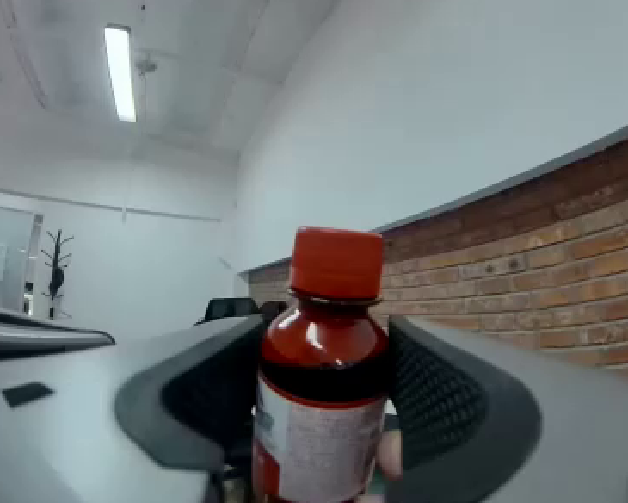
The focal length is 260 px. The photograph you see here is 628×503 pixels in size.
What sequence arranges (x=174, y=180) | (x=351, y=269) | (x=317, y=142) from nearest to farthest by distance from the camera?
(x=351, y=269), (x=317, y=142), (x=174, y=180)

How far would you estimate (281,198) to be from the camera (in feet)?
6.854

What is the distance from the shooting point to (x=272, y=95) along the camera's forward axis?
2.473 m

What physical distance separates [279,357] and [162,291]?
3.599 meters

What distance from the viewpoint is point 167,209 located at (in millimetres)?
3259

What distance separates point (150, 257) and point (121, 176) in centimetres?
117.6

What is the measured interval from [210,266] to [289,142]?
2197 millimetres

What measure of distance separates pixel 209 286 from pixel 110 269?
126.3 cm

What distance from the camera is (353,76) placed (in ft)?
3.944

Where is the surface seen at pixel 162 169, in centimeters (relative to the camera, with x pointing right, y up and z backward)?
(-215.8, 106.8, -326.1)

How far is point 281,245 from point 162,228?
2.112m

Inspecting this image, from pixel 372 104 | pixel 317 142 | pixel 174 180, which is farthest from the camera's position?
pixel 174 180

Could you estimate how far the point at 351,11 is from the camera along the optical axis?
3.917 feet

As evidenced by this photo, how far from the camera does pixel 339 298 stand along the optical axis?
0.303 feet

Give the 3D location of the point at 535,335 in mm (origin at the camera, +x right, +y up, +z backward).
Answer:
(647, -282, -638)

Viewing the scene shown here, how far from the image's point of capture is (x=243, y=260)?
3.117 metres

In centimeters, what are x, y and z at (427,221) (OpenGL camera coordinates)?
(46.1, 11.0, -100.0)

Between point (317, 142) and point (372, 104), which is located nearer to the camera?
point (372, 104)

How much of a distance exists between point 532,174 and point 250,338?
0.803 m

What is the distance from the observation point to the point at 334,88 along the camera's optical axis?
1376 millimetres

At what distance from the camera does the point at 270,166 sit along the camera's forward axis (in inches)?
94.09

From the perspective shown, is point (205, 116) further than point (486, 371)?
Yes

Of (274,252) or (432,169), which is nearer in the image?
(432,169)
